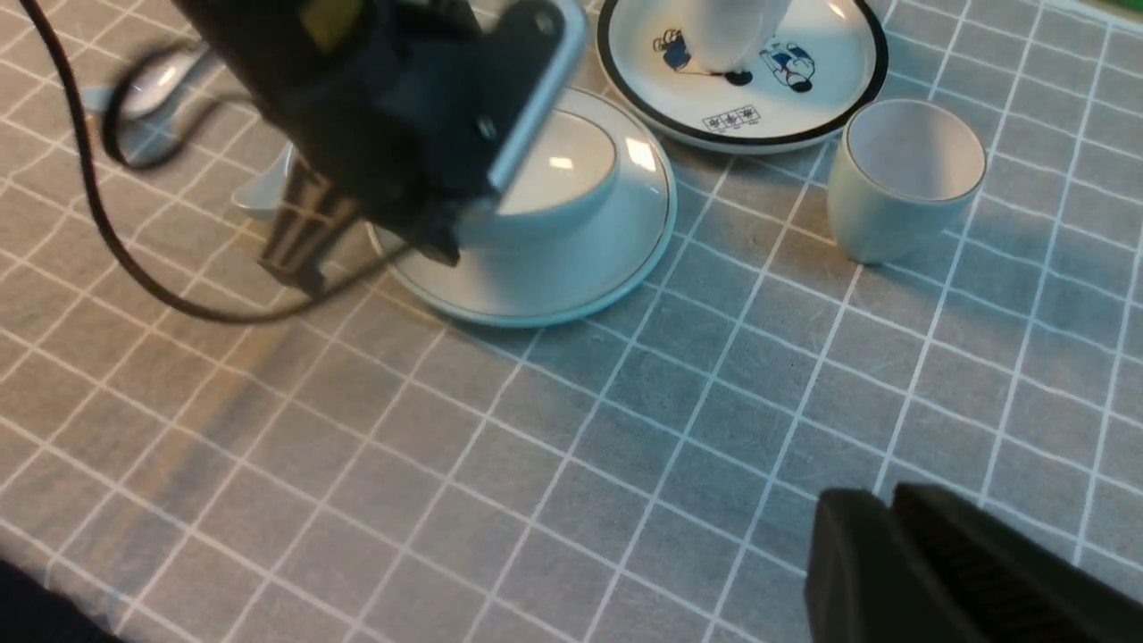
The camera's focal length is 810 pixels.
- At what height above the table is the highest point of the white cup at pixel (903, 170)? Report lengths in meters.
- About 0.08 meters
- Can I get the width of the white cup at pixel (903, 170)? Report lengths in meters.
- About 0.07 meters
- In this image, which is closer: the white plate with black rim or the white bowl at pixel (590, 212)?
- The white bowl
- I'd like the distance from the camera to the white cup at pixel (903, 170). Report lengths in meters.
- About 0.44 meters
